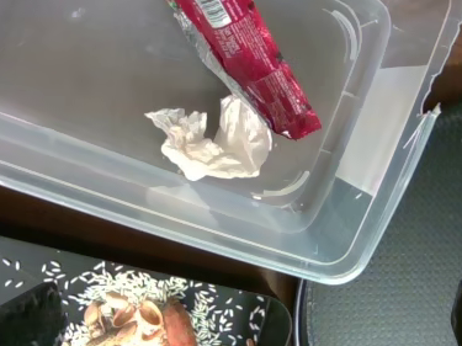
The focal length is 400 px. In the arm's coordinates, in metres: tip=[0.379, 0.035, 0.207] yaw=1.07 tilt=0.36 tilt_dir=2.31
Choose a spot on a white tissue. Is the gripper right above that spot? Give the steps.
White tissue: pixel (229, 158)
Going straight down, the gripper lands at: (229, 178)
Error right in the image ≈ 0.000 m
Error up in the image ≈ 0.014 m
Image right, in the arm's axes = (cos(yaw), sin(yaw)) = (cos(1.07), sin(1.07)) = (0.480, 0.877)
Image up, in the arm's axes = (-sin(yaw), cos(yaw)) = (-0.877, 0.480)
Move = error right × image right + error up × image up = 0.000 × (0.480, 0.877) + 0.014 × (-0.877, 0.480) = (-0.012, 0.007) m
Target = tip + move = (0.379, 0.035) + (-0.012, 0.007) = (0.367, 0.042) m
Distance to move = √((-0.012)² + 0.007²) = 0.014 m
Lined up (within 0.02 m)? 0.014 < 0.02, so yes
